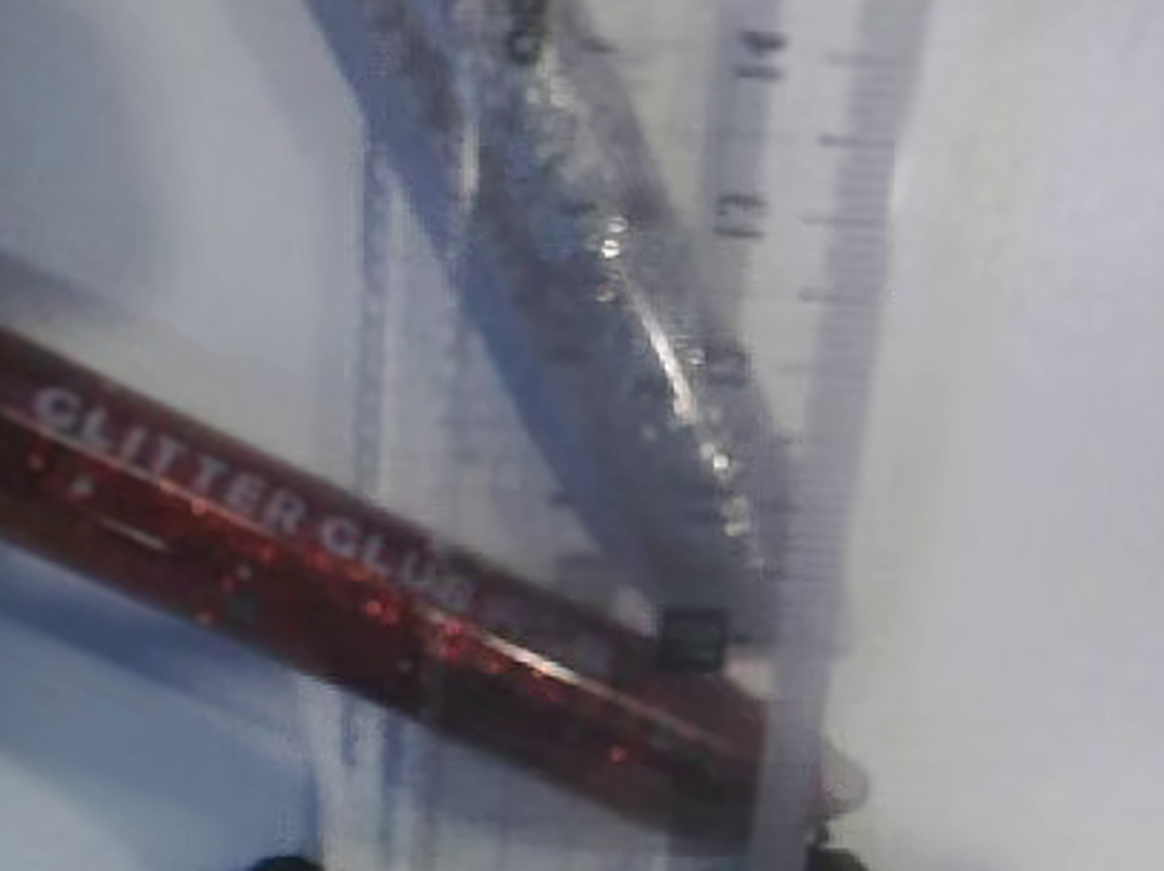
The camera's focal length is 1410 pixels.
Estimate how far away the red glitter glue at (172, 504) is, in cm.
10.6
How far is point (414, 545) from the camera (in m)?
0.11
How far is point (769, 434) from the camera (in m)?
0.10
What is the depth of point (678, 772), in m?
0.11
